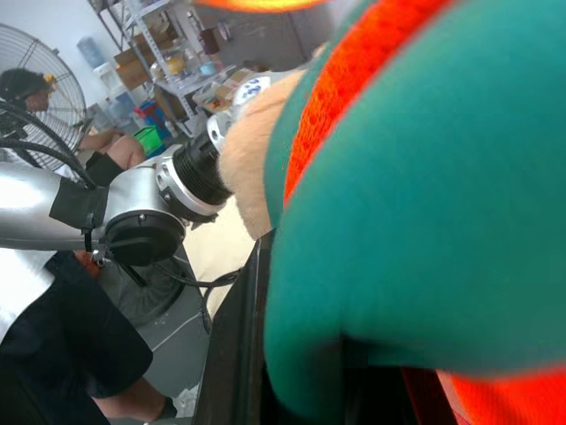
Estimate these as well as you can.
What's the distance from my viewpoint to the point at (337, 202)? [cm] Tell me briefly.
The point at (337, 202) appears at a camera distance of 5.2cm.

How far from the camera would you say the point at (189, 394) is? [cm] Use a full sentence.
The camera sees the point at (189, 394) at a depth of 107.7cm.

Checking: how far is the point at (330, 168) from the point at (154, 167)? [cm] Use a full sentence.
The distance from the point at (330, 168) to the point at (154, 167) is 26.0cm.

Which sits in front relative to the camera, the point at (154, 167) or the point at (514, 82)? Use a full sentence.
Of the point at (154, 167) and the point at (514, 82), the one in front from the camera's view is the point at (514, 82).

